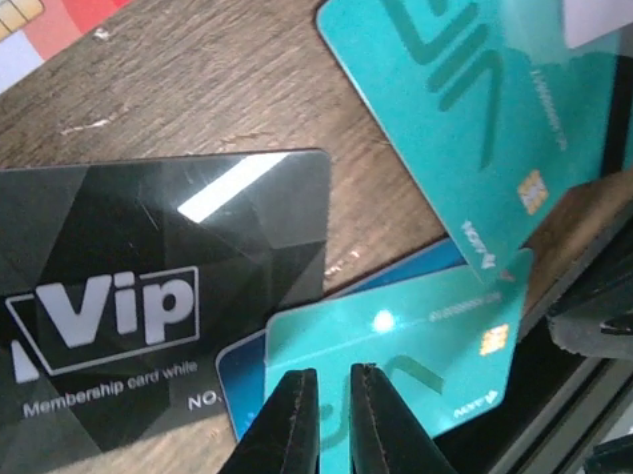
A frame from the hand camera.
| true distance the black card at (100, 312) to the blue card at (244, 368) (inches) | 1.3 |
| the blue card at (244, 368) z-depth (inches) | 4.3 |
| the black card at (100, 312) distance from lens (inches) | 3.5 |
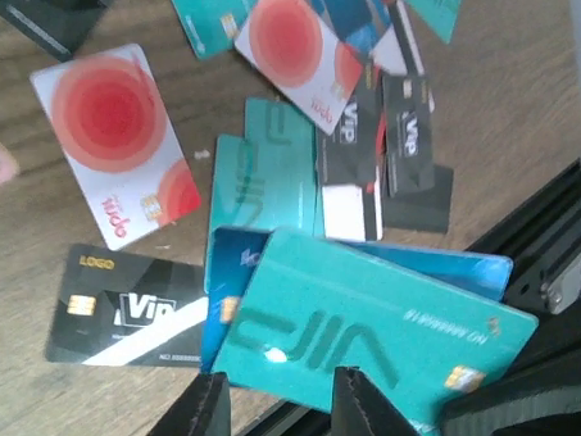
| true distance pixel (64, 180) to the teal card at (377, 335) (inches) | 6.0 |
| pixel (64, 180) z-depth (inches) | 8.7 |
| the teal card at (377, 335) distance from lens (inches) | 6.1 |
